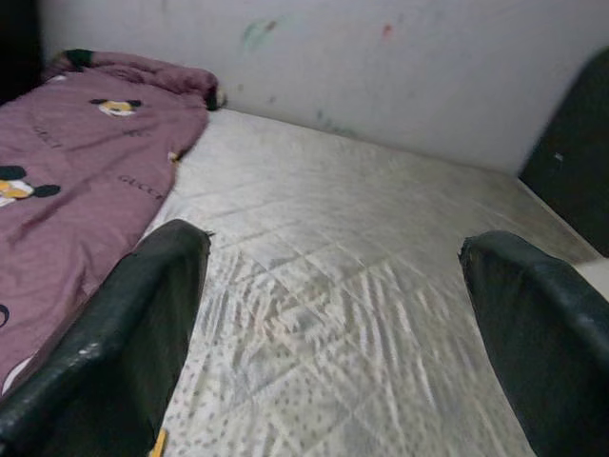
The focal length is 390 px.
Which object has the greater depth, the spot at (x=170, y=427) or the spot at (x=65, y=300)?
The spot at (x=65, y=300).

Report the depth value at the spot at (x=442, y=223). Give it in millimeters.
Around 1048 mm.

what is distance of the spot at (x=428, y=405) to the camera
Give it in millimeters.
Around 554 mm.

Check whether the distance from the camera to the spot at (x=164, y=242) is below 58 mm.
No.

